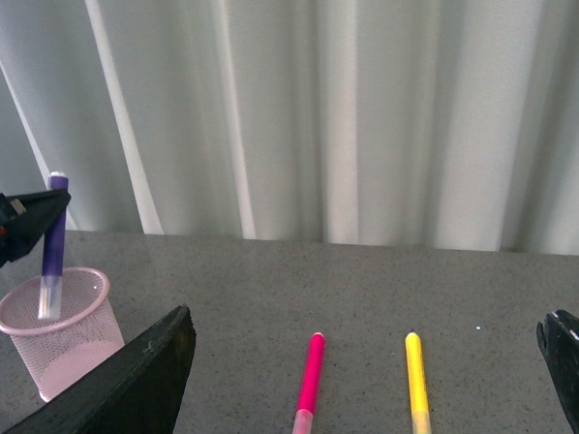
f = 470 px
Do we move right or left to line up with the cup at (62, 329)? left
Checking alignment with the purple pen at (51, 242): does the arm go left or right? left
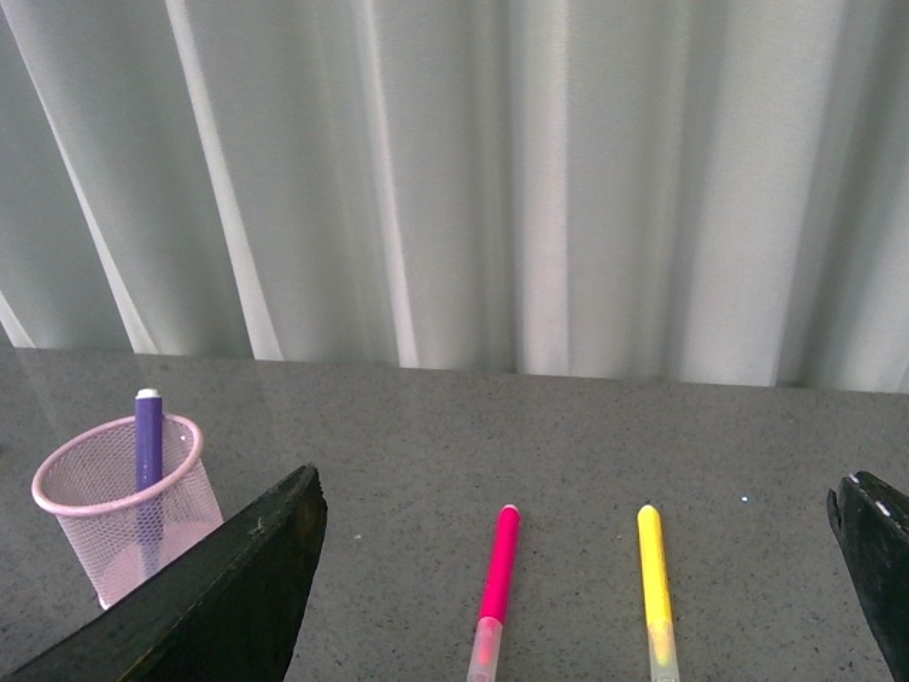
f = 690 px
Do we move right or left to line up with the pink pen at (496, 576)? left
Checking alignment with the yellow marker at (652, 586): does the arm go left or right? right
